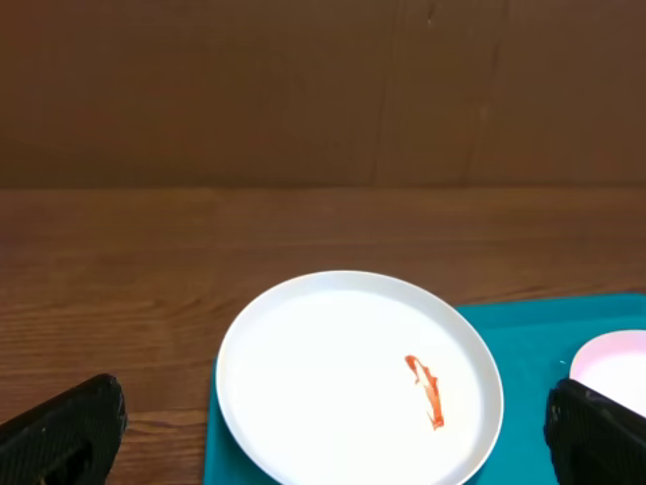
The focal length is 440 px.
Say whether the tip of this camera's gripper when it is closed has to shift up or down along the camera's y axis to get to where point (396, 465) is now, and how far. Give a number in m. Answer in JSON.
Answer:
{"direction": "down", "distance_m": 0.096}

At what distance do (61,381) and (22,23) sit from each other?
0.406 m

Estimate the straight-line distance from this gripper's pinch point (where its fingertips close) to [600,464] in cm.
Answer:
5.2

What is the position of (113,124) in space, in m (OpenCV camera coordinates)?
(-0.260, -0.146, 0.549)

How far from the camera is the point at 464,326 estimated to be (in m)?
0.320

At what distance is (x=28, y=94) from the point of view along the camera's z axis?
0.521 meters

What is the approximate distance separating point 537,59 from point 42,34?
0.597m

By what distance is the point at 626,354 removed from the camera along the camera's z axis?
0.333 m

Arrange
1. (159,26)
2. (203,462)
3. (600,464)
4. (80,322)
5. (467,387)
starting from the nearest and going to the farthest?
1. (600,464)
2. (203,462)
3. (467,387)
4. (80,322)
5. (159,26)

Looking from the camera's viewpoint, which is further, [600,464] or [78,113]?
[78,113]

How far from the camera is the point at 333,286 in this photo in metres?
0.356

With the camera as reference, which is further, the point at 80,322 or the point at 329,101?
the point at 329,101

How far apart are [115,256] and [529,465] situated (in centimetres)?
40.1

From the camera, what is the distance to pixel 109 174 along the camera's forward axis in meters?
0.581

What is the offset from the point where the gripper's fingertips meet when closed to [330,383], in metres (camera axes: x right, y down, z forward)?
(0.003, 0.063, 0.206)

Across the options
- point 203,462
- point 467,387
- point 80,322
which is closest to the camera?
point 203,462

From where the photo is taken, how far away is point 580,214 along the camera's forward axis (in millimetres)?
577

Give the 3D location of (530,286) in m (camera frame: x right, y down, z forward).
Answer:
(0.207, 0.044, 0.428)

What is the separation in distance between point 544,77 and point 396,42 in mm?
213

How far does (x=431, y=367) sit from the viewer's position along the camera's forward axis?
311 millimetres

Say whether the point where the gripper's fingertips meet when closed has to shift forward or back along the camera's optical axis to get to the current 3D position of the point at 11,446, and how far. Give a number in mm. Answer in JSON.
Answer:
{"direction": "back", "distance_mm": 30}

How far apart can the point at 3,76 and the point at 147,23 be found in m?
0.179

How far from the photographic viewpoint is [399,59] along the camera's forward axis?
54.0 cm

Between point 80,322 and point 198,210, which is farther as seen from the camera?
point 198,210

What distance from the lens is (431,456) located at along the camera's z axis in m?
0.257

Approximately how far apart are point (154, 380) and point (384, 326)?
17.2cm

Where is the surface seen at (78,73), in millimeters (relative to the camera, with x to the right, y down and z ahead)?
(-284, -197, 514)
